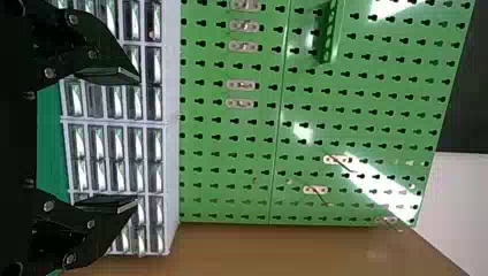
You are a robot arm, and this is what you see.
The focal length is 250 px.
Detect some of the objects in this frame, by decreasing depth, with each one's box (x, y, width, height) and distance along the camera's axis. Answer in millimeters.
- small metal bracket: [303, 185, 26, 9]; 861 mm
- small metal bracket: [323, 155, 30, 9]; 836 mm
- green metal pegboard: [181, 0, 293, 225]; 789 mm
- small metal bracket: [226, 99, 28, 10]; 786 mm
- small metal bracket: [226, 79, 33, 12]; 758 mm
- small metal bracket: [229, 40, 30, 13]; 731 mm
- small metal bracket: [229, 20, 31, 12]; 721 mm
- white drawer organizer: [54, 0, 127, 255]; 597 mm

